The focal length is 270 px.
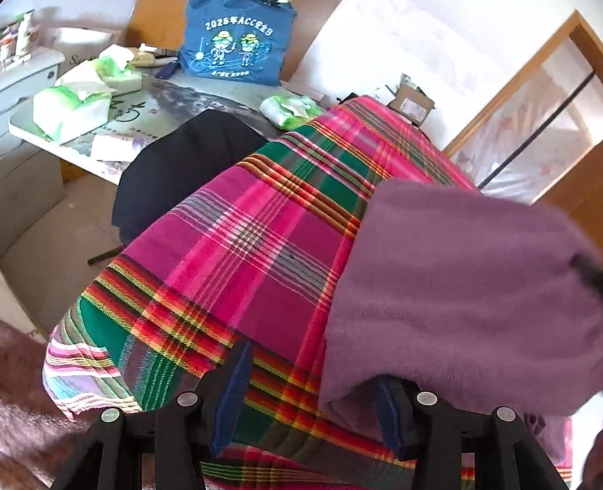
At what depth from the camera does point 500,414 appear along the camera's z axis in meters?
0.05

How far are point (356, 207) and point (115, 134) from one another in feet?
1.21

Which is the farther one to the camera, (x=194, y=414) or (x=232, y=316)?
(x=232, y=316)

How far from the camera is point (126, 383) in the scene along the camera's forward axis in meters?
0.10

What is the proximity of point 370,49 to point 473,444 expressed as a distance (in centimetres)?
159.0

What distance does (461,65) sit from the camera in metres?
1.01

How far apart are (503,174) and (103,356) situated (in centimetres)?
211.3

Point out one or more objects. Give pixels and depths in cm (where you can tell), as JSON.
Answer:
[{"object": "black cloth", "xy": [178, 177], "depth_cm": 29.7}, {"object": "table", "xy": [205, 97], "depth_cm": 49.2}, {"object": "purple fleece garment", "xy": [468, 297]}, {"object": "blue bag", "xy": [237, 35]}]

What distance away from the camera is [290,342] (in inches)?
5.30

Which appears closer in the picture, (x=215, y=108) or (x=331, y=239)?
(x=331, y=239)

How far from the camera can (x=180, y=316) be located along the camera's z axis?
0.383 ft

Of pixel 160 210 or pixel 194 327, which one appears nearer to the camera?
pixel 194 327

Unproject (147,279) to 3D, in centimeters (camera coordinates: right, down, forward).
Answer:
(-7.6, 1.5, 11.9)

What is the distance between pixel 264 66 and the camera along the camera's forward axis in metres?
0.60

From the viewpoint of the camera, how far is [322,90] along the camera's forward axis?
4.541ft

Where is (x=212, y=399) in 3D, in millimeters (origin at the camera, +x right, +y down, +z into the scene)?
(-28, 47, 71)

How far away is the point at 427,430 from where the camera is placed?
0.06 m

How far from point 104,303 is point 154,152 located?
0.26m
